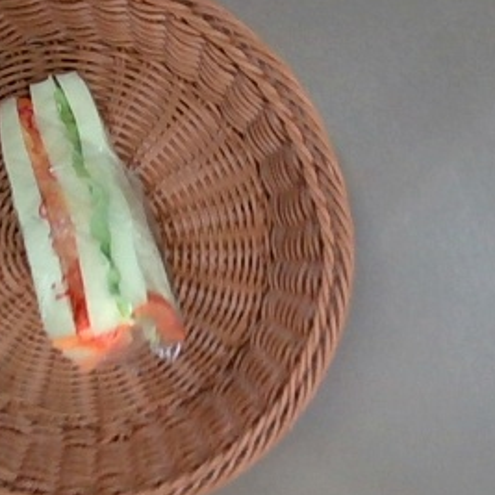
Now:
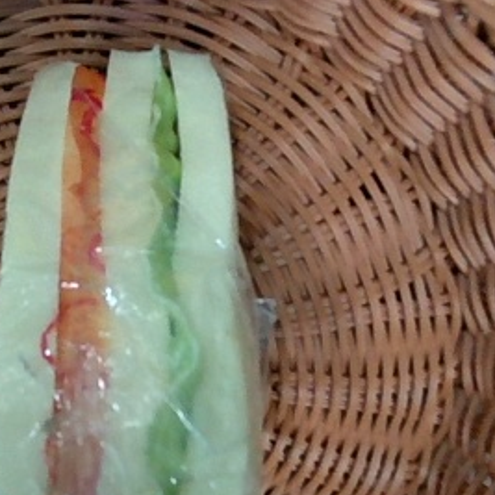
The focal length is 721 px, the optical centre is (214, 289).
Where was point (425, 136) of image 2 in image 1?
[195, 73]
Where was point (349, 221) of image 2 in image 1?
[176, 128]
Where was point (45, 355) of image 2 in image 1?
[42, 217]
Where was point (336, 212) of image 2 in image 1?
[168, 125]
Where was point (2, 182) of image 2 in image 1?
[0, 171]
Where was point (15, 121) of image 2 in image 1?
out of view
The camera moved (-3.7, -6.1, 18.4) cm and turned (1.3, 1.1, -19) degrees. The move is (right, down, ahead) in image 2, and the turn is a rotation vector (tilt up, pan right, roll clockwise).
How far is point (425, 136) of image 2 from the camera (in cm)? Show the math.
In image 1: (195, 73)
Lens distortion: small
Without the rotation = (195, 73) rotated by (-1.3, -1.1, 19) degrees = (250, 94)
Disparity in x = 250 - 425 = -175 px
Pixels from centre = 250 - 214 = 36 px
Depth = (focal length * move right - pixels from centre * move ahead) / disparity = (721 * (-3.7) - 36 * 18.4) / (-175) = (-2667.7 - 662.4) / (-175) = -3330.1 / (-175) = 19.0 cm
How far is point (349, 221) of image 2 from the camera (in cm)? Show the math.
In image 1: (176, 128)
Lens distortion: small
Without the rotation = (176, 128) rotated by (-1.3, -1.1, 19) degrees = (214, 139)
Disparity in x = 214 - 349 = -135 px
Pixels from centre = 214 - 214 = 0 px
Depth = (focal length * move right - pixels from centre * move ahead) / disparity = (721 * (-3.7) - 0 * 18.4) / (-135) = (-2667.7 - 0) / (-135) = -2667.7 / (-135) = 19.8 cm
